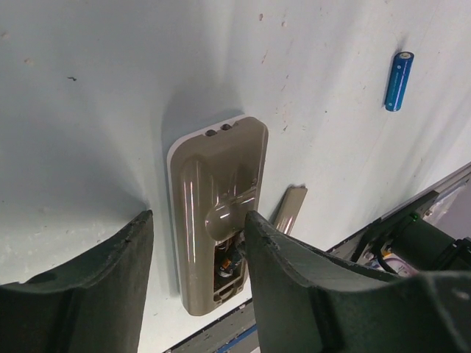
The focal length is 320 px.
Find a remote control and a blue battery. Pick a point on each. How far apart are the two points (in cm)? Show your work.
Remote control: at (211, 198), depth ~ 14.0 cm
Blue battery: at (398, 81), depth ~ 21.3 cm
Difference in the image plane ~ 14.9 cm
Depth difference = 21.3 - 14.0 = 7.3 cm
Distance = sqrt(difference in the image plane**2 + depth difference**2) = sqrt(14.9**2 + 7.3**2) = 16.6 cm
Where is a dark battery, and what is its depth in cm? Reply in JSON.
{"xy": [227, 260], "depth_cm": 17.7}
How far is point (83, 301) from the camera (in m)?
0.062
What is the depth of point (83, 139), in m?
0.111
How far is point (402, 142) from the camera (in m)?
0.302
